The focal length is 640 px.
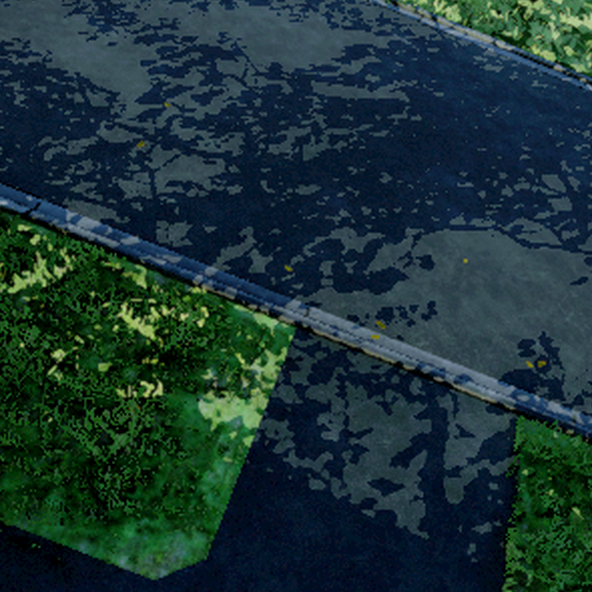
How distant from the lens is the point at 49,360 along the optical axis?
5064 millimetres

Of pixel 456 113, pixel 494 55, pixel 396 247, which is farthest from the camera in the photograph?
pixel 494 55

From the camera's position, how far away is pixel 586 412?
250 inches

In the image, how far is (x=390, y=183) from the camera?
26.2 ft

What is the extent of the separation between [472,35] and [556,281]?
17.4 ft

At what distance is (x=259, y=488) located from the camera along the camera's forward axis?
15.7 feet

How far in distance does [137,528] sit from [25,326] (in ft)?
6.61

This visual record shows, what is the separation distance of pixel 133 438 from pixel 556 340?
15.0 feet

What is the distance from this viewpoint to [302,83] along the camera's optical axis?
8913 mm

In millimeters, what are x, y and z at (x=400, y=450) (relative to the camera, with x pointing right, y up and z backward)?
(896, -1350, -5402)

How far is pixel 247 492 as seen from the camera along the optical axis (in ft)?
15.5

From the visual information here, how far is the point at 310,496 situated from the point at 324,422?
742 mm

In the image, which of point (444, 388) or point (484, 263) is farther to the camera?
point (484, 263)

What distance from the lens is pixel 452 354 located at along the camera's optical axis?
21.1 ft

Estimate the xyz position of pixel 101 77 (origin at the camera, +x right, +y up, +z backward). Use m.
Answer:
(-2.27, 2.45, -7.92)

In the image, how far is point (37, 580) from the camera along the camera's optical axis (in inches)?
154

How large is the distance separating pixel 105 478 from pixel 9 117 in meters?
4.38

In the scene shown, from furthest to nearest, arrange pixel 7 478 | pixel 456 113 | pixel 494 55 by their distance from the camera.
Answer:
pixel 494 55 > pixel 456 113 > pixel 7 478

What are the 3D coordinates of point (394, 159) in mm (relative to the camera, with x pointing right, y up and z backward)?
(1194, 1593, -8311)

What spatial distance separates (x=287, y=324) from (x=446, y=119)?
454cm

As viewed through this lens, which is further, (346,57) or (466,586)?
(346,57)

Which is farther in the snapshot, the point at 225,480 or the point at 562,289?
the point at 562,289

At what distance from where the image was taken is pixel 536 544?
16.7 ft
